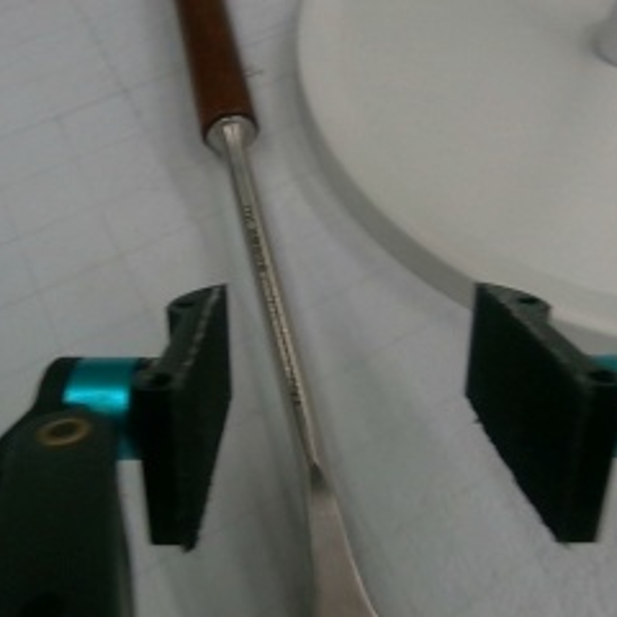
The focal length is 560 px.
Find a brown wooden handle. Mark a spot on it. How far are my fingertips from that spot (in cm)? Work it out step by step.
Where the fingertips would meet: at (336, 340), depth ≈ 11.2 cm
Brown wooden handle: at (222, 98), depth ≈ 16.2 cm
Forward = object depth - fingertip depth = 16.2 - 11.2 = 5.0 cm
Right of the fingertips ≈ -2.9 cm
Down from the fingertips ≈ -6.7 cm
Distance = sqrt(forward^2 + right^2 + down^2) = sqrt(5.0^2 + (-2.9)^2 + (-6.7)^2) = 8.8 cm
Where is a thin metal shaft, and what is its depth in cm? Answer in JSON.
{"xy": [327, 538], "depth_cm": 12.3}
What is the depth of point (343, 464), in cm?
13.2
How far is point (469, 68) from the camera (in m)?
0.173
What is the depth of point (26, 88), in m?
0.183
